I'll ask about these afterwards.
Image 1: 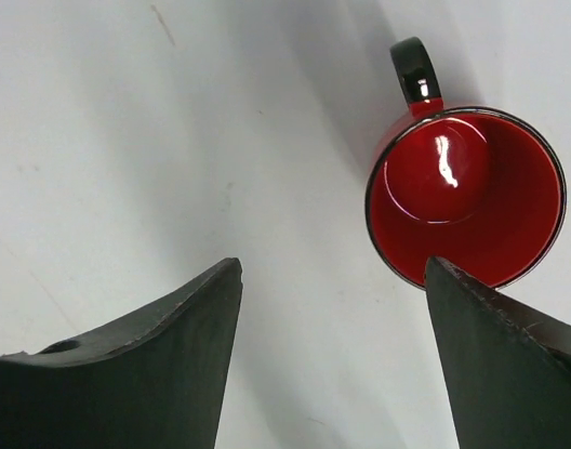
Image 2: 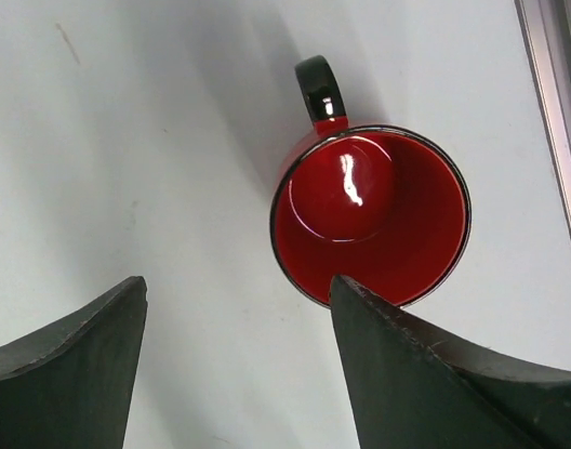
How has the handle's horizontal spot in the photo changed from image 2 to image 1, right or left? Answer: right
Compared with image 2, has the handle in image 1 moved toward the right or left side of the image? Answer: right
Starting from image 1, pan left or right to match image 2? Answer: right
